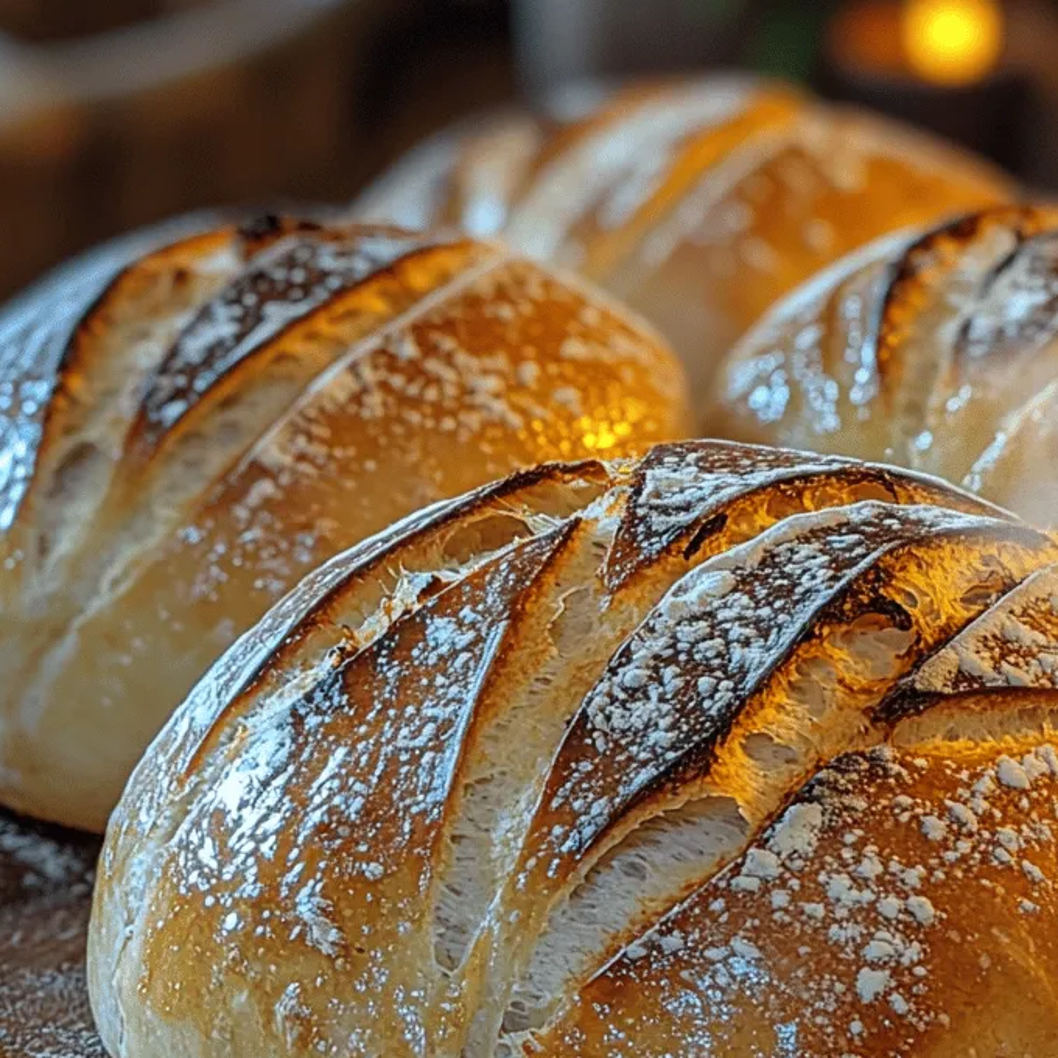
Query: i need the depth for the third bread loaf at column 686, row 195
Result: 75.6 centimeters
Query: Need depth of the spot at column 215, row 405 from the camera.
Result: 58.5 centimeters
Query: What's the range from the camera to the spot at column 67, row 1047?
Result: 53.6 centimeters
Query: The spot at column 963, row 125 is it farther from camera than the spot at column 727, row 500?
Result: yes
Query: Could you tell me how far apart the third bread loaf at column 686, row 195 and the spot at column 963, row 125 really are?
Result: 27.0 centimeters
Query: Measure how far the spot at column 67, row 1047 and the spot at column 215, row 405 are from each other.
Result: 12.7 centimeters
